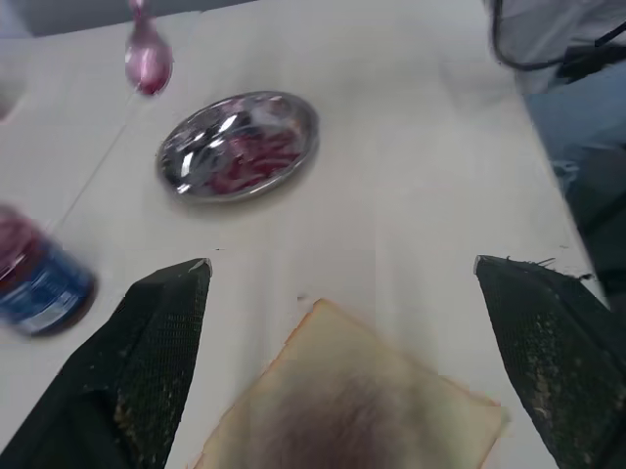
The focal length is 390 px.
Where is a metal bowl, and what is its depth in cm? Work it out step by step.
Position in the image: (240, 147)
Edge pixels: (164, 182), (315, 113)
Span in the image = √((315 − 164)² + (182 − 113)²) = 166 px
True span ≈ 13.3 cm
Depth = focal length × true span / span in the image = 390 × 13.3 / 166 = 31.2 cm
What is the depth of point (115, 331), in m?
0.064
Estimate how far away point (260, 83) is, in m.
0.416
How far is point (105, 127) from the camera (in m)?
0.425
